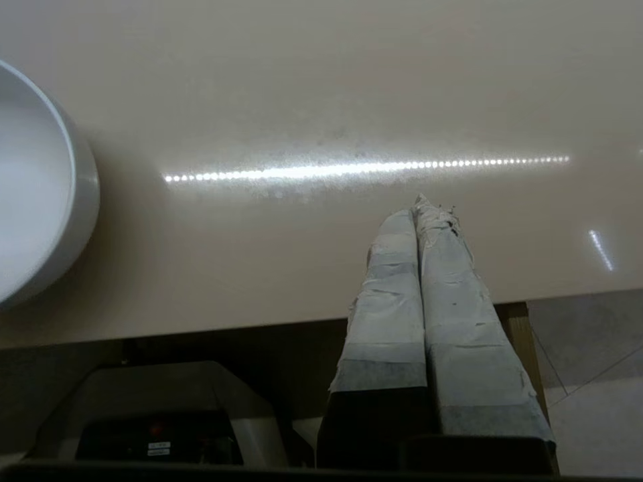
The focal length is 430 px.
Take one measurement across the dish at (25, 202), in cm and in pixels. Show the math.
Real size ≈ 9.4 cm
Opposite edges: (25, 75), (25, 300)
Size in pixels = 300 - 75 = 225 px
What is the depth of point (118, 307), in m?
0.232
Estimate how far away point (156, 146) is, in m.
0.244
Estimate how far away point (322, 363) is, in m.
1.021
